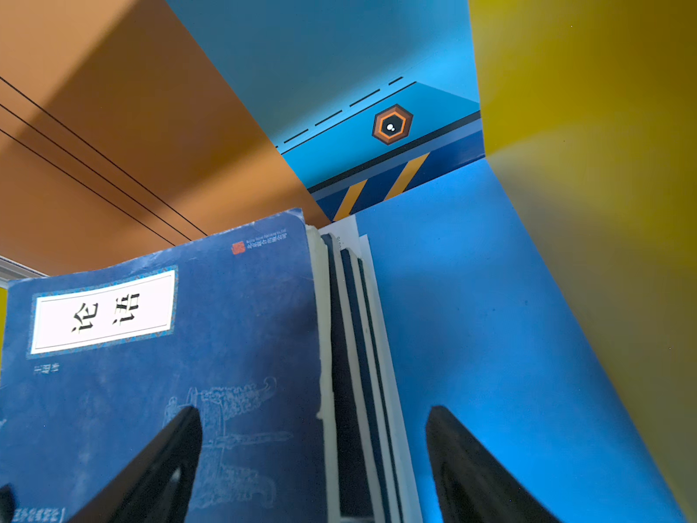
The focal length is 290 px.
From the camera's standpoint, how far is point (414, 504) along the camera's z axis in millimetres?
143

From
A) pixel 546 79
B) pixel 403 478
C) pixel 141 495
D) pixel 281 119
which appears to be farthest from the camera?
pixel 281 119

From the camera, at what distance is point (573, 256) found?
13.4cm

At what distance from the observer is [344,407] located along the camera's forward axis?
0.124 meters

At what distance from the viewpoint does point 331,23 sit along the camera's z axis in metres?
0.262

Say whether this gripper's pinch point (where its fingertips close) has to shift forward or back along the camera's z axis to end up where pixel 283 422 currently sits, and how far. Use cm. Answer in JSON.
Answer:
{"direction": "forward", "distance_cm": 2.5}

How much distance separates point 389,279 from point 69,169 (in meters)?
0.451

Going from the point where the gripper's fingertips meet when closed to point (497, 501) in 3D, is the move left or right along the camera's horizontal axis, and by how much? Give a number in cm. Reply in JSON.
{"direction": "right", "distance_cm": 4.3}

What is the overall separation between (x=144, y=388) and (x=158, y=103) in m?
0.297

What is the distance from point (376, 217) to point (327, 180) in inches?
7.29

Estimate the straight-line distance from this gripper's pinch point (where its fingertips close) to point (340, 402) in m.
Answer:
0.033

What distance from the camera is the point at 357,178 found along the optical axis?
1.325ft

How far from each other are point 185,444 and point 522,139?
0.562ft

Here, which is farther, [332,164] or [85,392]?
[332,164]

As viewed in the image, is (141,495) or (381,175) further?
(381,175)

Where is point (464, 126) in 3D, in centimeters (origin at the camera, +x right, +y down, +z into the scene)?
(13.1, -14.7, 35.6)

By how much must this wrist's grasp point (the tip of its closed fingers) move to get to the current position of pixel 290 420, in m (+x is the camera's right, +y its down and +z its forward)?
(-0.011, 0.012, 0.024)

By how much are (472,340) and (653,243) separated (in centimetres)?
10.1

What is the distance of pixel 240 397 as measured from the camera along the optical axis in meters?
0.129

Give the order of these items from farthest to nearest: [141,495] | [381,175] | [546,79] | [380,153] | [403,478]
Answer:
[381,175]
[380,153]
[403,478]
[546,79]
[141,495]

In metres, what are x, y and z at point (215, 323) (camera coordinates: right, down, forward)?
(-0.068, 0.029, 0.143)

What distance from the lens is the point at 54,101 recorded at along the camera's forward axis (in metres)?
0.284

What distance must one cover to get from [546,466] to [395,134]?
1.028 ft

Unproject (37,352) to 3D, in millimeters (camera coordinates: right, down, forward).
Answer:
(-176, 49, 146)

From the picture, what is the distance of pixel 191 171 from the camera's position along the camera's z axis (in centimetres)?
37.3

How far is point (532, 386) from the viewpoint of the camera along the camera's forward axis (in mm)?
153

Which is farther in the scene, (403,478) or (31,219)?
(31,219)
